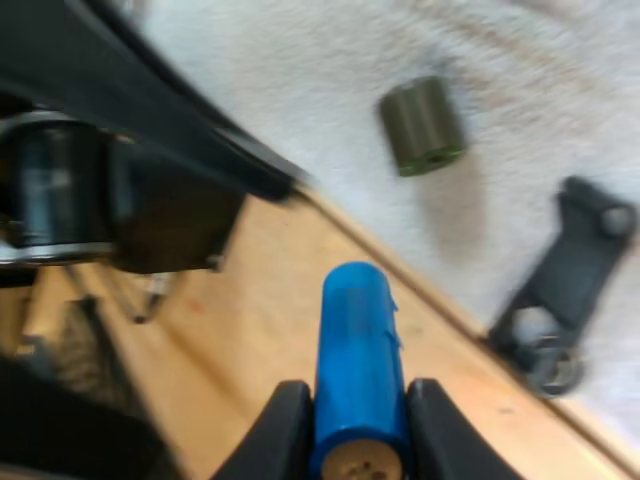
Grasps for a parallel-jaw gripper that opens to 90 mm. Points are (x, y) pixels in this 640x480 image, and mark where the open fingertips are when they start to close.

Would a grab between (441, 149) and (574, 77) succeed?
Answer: No

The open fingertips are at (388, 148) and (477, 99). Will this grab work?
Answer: Yes

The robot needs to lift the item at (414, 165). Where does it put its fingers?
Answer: [[380, 157], [492, 99]]

